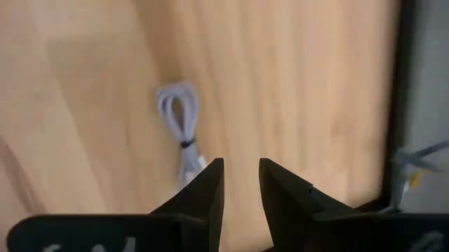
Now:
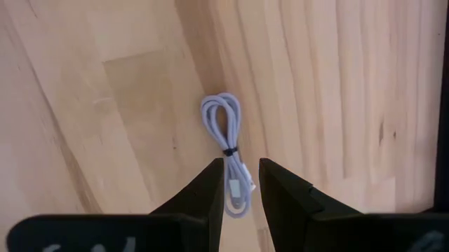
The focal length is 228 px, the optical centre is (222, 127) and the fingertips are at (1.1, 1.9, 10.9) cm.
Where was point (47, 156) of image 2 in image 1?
out of view
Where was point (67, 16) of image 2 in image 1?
out of view
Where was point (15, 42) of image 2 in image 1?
out of view
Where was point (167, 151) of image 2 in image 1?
[119, 144]
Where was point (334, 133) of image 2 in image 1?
[291, 128]
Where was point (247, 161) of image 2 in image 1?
[205, 153]
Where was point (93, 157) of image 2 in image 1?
[34, 151]
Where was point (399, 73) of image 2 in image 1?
[355, 73]
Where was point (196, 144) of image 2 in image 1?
[151, 137]
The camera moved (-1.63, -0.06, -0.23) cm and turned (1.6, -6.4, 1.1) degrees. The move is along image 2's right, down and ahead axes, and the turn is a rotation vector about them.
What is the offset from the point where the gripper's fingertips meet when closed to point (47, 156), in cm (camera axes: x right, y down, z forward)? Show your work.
Match in image 1: out of view, so can't triangulate
Estimated depth ≈ 18.1 cm
Right of the camera ≈ -14.1 cm
Down from the camera ≈ 2.3 cm
From the fingertips = (right, down, depth) - fingertips = (-14.1, 2.3, 18.1) - (1.1, 1.9, 10.9) = (-15.2, 0.4, 7.2) cm
Would closing now pinch that exact spot? no
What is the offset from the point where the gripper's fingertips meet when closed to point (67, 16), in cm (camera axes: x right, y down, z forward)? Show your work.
Match in image 1: out of view, so can't triangulate
Estimated depth ≈ 16.3 cm
Right of the camera ≈ -11.2 cm
Down from the camera ≈ -8.1 cm
From the fingertips = (right, down, depth) - fingertips = (-11.2, -8.1, 16.3) - (1.1, 1.9, 10.9) = (-12.3, -10.0, 5.4) cm
Would closing now pinch that exact spot? no
